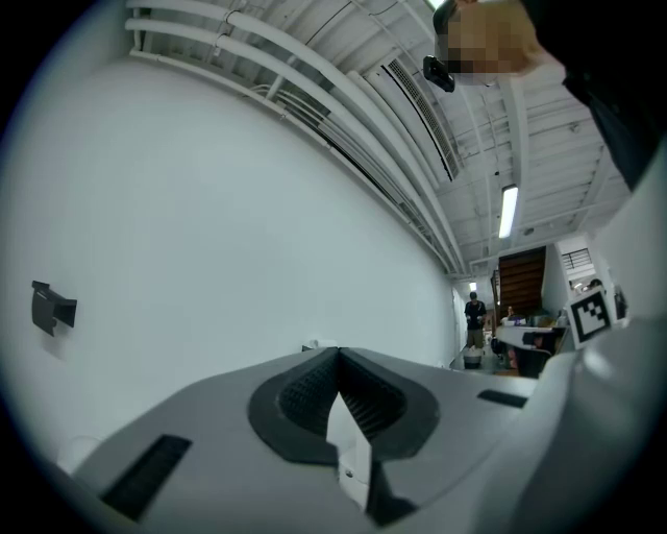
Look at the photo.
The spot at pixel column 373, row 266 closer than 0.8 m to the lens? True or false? False.
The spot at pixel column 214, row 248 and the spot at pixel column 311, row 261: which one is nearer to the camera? spot at pixel column 214, row 248
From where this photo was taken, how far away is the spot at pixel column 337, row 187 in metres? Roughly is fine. 1.21
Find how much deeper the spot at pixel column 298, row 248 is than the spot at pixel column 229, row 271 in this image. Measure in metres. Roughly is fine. 0.26
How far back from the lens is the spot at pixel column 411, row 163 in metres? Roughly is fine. 1.19
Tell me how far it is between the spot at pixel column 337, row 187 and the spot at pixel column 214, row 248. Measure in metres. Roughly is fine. 1.01
